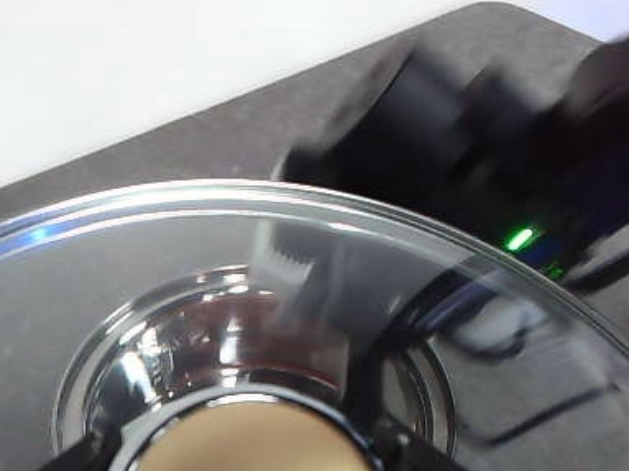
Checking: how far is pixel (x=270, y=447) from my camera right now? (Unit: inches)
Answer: That's 4.1 inches.
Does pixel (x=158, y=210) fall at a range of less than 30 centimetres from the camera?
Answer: Yep.
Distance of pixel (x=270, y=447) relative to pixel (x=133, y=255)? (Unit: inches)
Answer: 3.6 inches or so.
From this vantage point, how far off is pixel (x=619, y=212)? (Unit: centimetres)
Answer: Depth: 32.9 centimetres.
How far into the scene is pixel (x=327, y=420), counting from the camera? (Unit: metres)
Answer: Roughly 0.109 metres.
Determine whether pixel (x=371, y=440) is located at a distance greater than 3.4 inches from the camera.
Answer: Yep.
